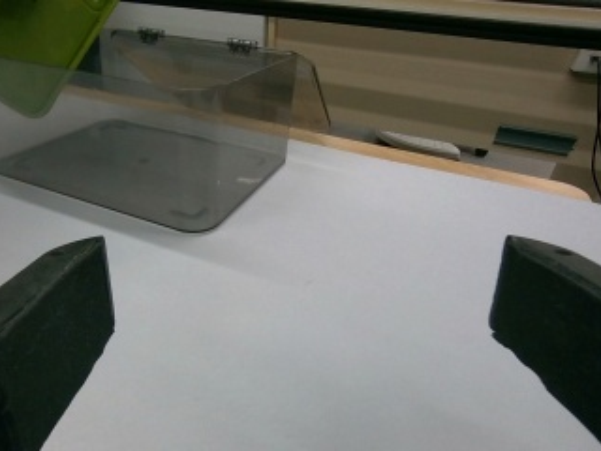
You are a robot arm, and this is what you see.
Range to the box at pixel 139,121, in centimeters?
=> 24.0 cm
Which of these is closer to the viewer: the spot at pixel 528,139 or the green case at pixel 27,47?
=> the green case at pixel 27,47
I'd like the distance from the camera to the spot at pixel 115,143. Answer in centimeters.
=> 25.5 cm
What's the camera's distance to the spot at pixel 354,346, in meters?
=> 0.207 m
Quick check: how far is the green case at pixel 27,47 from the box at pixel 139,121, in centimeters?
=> 17.1 cm
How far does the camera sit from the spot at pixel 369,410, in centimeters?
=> 17.7 cm
